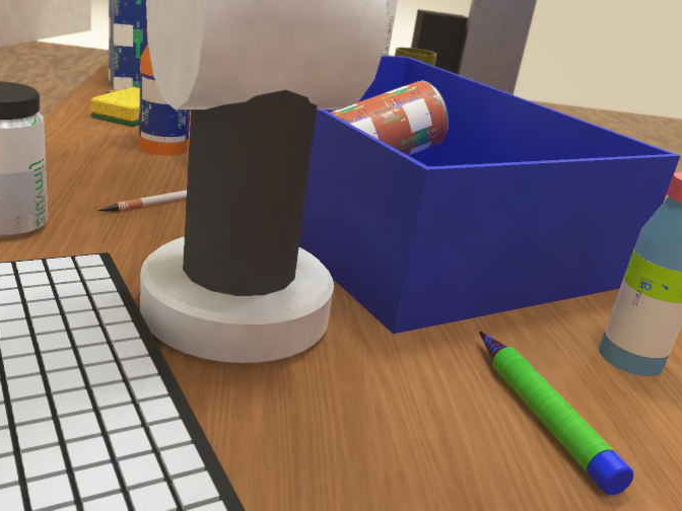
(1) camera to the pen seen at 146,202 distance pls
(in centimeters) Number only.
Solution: 61.0
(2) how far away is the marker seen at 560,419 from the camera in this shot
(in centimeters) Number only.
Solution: 38.8
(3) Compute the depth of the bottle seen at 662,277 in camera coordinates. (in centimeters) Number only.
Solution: 44.5
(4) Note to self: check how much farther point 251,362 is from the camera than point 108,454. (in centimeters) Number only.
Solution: 10.4
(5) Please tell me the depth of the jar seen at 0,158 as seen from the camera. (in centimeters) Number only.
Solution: 48.8
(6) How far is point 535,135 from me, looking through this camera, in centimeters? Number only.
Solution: 68.0
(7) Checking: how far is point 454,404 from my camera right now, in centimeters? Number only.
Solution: 41.3
